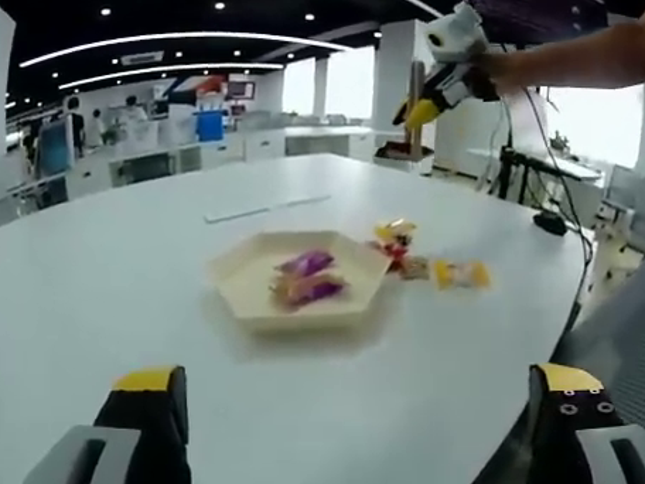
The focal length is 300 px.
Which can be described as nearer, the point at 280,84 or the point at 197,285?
the point at 197,285

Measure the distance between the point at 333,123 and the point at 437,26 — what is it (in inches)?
190.82

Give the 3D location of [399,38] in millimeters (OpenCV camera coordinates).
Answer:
(1088, -3121, 3710)

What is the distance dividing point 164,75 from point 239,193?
7624mm

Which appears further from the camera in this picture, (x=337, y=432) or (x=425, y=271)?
(x=425, y=271)

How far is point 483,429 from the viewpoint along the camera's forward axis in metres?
0.17

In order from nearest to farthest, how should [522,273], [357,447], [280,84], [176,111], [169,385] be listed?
[169,385]
[357,447]
[522,273]
[176,111]
[280,84]

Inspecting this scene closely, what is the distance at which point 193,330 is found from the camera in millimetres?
290

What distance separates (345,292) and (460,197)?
583mm

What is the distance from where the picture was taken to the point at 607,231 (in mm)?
2604

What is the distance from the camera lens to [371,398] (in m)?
0.22

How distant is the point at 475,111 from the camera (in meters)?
4.16

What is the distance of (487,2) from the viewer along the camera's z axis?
58.9 cm

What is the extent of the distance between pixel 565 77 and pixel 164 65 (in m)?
7.49

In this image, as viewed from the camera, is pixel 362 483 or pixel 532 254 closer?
pixel 362 483

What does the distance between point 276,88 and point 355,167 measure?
18.664 ft

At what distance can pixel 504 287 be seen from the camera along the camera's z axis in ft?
1.18

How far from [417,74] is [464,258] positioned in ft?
0.95

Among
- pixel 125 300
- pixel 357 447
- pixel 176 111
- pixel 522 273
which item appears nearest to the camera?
pixel 357 447

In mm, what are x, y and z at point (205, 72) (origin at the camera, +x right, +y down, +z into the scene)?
(-2924, -4018, 6002)

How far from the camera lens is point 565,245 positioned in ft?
1.58

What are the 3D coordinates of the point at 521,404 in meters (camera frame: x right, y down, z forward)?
(0.167, 0.142, 0.188)

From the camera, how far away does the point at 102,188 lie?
1868 millimetres
